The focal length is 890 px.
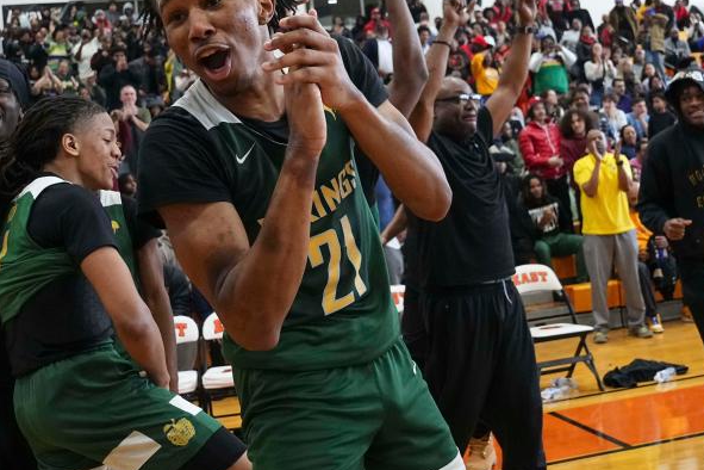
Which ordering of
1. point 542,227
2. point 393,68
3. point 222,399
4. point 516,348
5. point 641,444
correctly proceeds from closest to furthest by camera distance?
point 393,68
point 516,348
point 641,444
point 222,399
point 542,227

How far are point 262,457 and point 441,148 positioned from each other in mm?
2538

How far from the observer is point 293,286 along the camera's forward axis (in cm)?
160

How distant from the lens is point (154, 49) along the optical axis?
49.5ft

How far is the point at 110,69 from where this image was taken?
14155 mm

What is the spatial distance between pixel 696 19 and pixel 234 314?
63.2 feet

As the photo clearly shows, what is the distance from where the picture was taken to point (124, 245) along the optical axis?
3.09m

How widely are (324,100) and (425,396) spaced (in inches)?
28.3

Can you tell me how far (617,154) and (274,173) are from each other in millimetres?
8569

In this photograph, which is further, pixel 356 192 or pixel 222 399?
pixel 222 399

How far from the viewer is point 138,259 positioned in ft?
10.3

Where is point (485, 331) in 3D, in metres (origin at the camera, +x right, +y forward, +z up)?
(0.60, 4.00, -0.43)

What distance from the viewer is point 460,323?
13.1 feet

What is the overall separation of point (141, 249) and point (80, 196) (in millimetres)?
602

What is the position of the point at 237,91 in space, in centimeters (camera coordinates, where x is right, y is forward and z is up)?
(-25, 190, 31)

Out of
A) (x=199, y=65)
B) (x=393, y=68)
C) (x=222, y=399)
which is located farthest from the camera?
(x=222, y=399)

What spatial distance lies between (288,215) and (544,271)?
21.7 feet

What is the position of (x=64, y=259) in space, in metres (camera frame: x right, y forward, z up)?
(-0.83, 2.57, -0.07)

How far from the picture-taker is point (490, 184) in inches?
165

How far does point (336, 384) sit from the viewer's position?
5.96 ft

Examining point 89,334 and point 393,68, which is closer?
point 89,334

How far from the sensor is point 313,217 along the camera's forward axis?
6.04 feet

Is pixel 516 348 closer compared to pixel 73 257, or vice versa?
pixel 73 257
